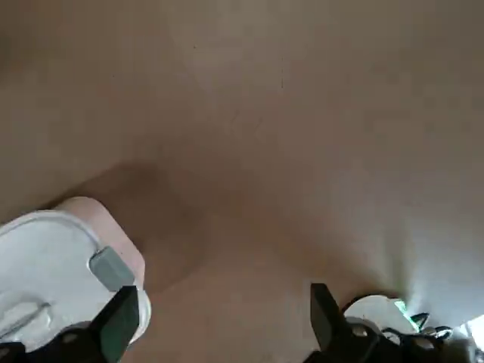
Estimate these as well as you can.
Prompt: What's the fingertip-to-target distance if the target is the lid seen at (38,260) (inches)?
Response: about 13.1 inches

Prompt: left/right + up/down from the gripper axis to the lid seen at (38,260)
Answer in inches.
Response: 9.9 inches left; 2.7 inches down

